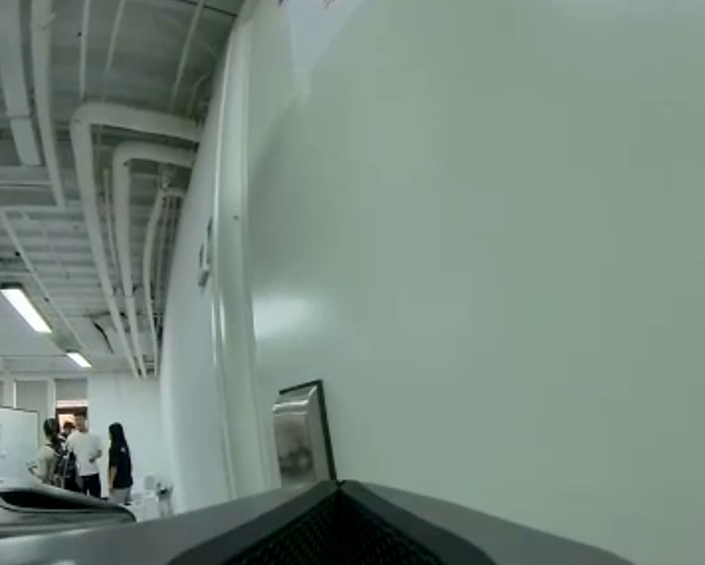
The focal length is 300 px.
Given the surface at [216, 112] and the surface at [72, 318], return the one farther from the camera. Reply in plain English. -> Between the surface at [216, 112] and the surface at [72, 318], the object deeper in the scene is the surface at [72, 318].
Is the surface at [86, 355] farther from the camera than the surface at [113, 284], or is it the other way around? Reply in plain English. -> Comparing the surface at [113, 284] and the surface at [86, 355], the more distant object is the surface at [86, 355].
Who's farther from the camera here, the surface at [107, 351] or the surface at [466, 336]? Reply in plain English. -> Of the surface at [107, 351] and the surface at [466, 336], the one sitting further away is the surface at [107, 351].
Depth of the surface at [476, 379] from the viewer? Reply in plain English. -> Measured from the camera, the surface at [476, 379] is 0.10m away.
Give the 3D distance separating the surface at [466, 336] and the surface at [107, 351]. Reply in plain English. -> The estimated distance from the surface at [107, 351] to the surface at [466, 336] is 4.10m.
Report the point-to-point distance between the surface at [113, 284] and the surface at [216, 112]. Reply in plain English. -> The 3D distance between the surface at [113, 284] and the surface at [216, 112] comes to 1.78m.
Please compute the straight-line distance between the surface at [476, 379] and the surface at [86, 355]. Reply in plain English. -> The distance from the surface at [476, 379] to the surface at [86, 355] is 4.33m.
